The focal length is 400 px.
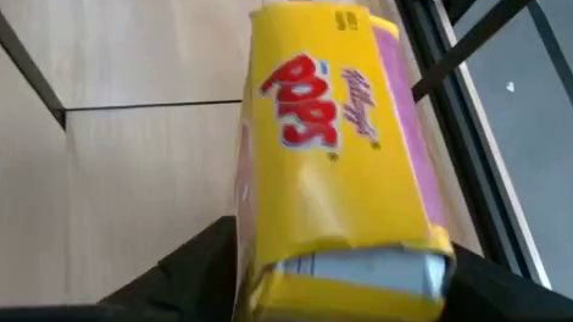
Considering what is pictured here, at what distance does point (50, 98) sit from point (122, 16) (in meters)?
0.111

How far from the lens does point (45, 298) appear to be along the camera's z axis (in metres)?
0.208

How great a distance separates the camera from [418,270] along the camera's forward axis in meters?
0.068

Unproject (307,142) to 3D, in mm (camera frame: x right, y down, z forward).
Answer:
(4, -4, 74)

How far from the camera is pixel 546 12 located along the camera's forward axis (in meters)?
1.717

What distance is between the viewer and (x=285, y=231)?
0.067 meters

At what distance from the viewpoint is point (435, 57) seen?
0.989 feet

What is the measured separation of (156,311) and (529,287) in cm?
6.1

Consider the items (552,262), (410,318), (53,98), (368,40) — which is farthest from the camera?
(552,262)

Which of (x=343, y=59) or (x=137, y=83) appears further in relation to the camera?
(x=137, y=83)

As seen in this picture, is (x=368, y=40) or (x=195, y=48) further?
(x=195, y=48)

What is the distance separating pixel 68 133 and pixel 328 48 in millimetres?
162

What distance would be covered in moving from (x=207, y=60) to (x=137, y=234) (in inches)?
5.48

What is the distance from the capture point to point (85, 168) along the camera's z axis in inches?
7.55

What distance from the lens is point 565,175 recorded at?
1.437 meters

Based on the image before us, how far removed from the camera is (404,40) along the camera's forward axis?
0.314 metres

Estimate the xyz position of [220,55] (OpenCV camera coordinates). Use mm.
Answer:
(-47, -75, 279)

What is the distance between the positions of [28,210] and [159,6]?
0.161m

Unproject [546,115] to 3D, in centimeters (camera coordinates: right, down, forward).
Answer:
(99.8, -17.5, 151.8)

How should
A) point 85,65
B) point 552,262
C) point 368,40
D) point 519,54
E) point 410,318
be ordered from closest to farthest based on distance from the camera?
point 410,318, point 368,40, point 85,65, point 552,262, point 519,54

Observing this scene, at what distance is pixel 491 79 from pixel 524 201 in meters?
0.480

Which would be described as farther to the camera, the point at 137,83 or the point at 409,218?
the point at 137,83

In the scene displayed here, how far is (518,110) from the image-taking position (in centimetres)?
149.6
